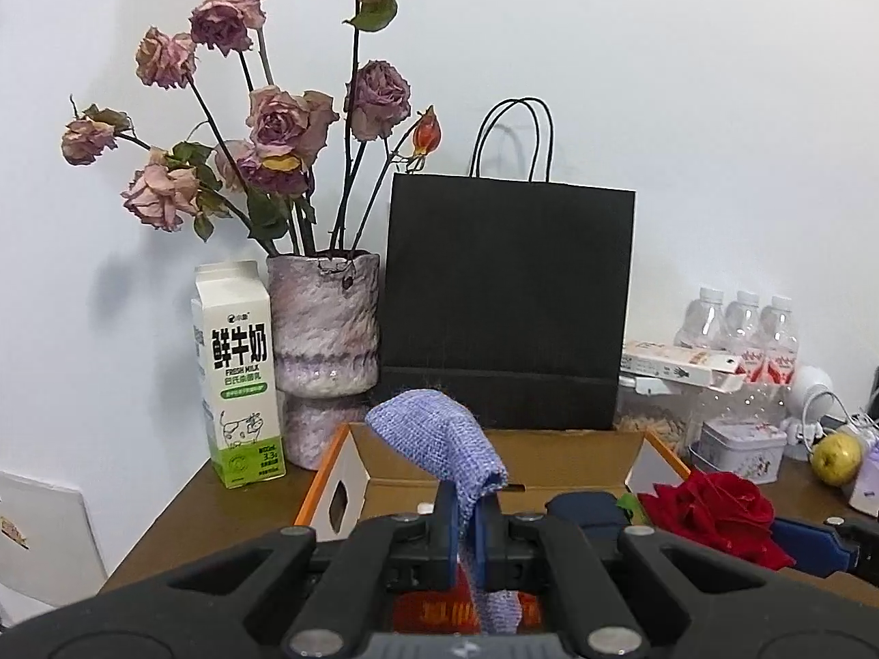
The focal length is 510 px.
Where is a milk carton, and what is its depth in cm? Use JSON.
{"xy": [238, 378], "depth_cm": 47.5}
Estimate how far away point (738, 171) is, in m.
0.585
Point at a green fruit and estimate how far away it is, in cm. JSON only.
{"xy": [839, 456], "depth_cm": 51.2}
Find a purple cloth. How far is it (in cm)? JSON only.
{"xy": [441, 439], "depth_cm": 16.2}
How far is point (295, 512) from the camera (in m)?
0.466
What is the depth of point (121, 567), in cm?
33.7
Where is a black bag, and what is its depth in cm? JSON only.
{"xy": [510, 303], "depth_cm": 51.5}
